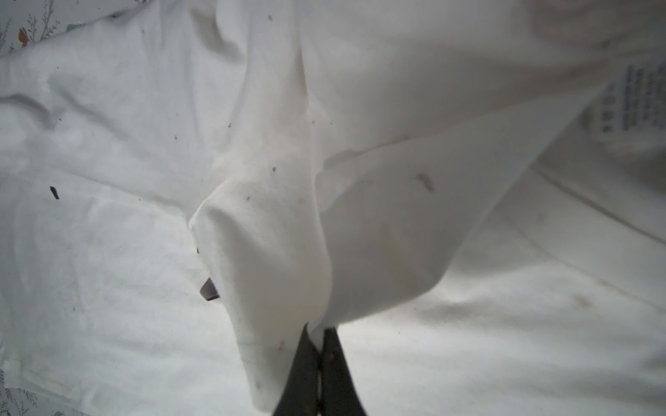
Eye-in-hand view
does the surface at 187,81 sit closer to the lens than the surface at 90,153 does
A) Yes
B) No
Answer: A)
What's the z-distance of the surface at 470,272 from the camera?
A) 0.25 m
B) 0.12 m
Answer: B)
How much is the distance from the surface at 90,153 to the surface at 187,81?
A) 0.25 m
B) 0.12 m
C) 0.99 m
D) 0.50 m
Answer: B)
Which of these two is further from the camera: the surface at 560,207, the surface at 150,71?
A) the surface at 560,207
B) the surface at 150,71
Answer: B)
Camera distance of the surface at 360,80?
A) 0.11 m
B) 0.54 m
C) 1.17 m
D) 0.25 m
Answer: A)
